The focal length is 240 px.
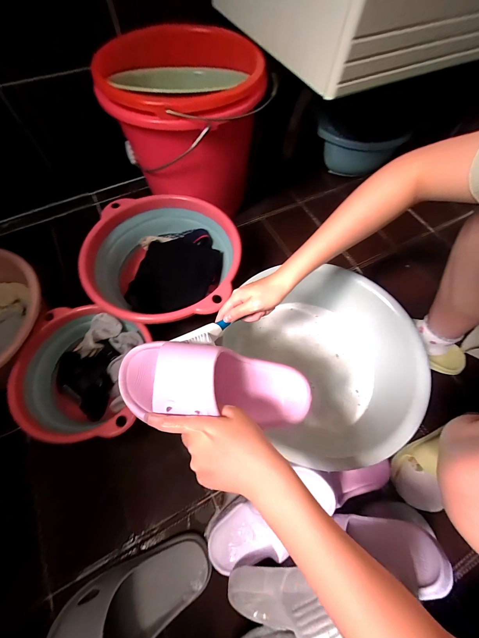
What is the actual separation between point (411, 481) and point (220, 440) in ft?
1.50

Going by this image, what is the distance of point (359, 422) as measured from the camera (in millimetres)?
516

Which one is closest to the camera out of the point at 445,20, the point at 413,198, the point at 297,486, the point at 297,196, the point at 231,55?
the point at 297,486

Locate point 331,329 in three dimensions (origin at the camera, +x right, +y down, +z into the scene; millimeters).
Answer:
(227, 27, 602)

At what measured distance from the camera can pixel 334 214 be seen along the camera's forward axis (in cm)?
34.0

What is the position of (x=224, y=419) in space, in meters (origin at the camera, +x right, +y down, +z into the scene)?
(-0.017, 0.109, 0.265)

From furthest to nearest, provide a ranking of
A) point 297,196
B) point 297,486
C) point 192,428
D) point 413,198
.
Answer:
point 297,196 > point 413,198 > point 192,428 > point 297,486

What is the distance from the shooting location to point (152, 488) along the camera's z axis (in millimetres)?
627

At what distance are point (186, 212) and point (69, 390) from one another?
0.52 meters

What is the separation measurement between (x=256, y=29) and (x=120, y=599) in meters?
1.08

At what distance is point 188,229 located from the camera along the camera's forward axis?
0.68 meters

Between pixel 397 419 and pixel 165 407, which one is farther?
pixel 397 419

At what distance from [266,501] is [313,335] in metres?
0.42

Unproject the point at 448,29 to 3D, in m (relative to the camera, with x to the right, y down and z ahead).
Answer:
(0.367, -0.509, 0.429)

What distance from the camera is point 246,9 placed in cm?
50.6

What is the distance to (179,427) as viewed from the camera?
0.859ft

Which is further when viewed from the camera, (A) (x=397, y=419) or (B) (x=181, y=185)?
(B) (x=181, y=185)

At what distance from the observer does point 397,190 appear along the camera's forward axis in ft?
1.00

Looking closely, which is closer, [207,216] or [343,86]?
[343,86]

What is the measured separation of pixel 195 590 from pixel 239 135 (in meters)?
0.87

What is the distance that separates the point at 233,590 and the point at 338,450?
11.13 inches

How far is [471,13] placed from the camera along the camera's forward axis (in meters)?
0.42

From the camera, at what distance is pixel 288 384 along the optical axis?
13.47 inches
